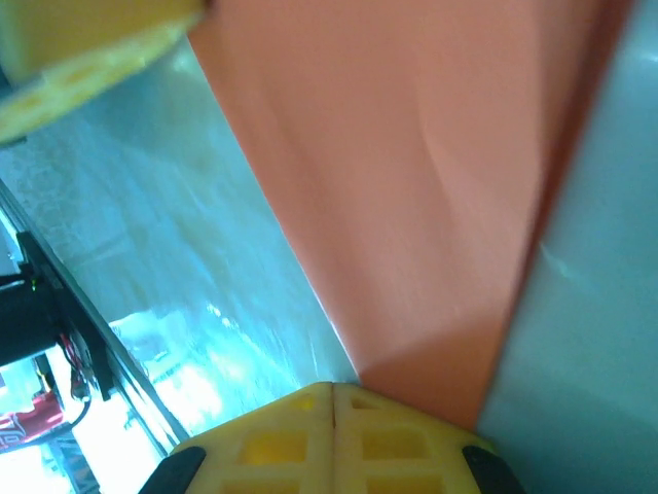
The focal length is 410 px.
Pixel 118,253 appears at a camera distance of 19 cm.
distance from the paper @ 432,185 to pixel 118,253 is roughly 17 cm
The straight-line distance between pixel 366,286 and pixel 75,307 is 32 cm.
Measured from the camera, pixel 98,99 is 15 cm away.
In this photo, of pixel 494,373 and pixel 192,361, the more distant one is pixel 192,361.
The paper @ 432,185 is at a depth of 6 cm.
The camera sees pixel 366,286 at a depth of 8 cm.
